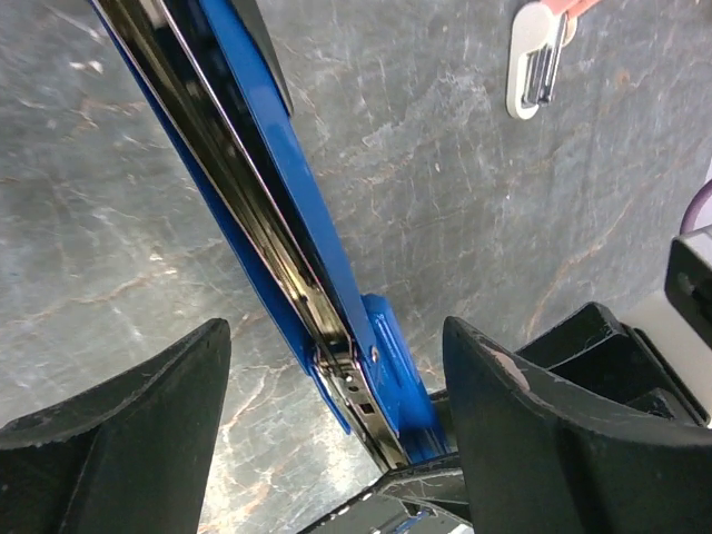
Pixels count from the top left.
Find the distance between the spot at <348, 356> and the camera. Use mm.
155 millimetres
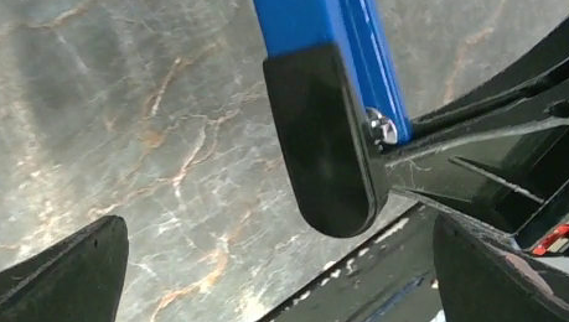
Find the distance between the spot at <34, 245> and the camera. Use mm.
237 millimetres
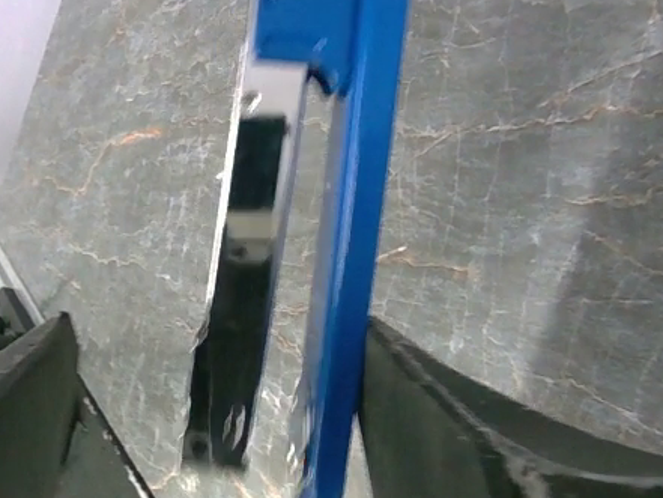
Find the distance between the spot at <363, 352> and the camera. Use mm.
133 millimetres
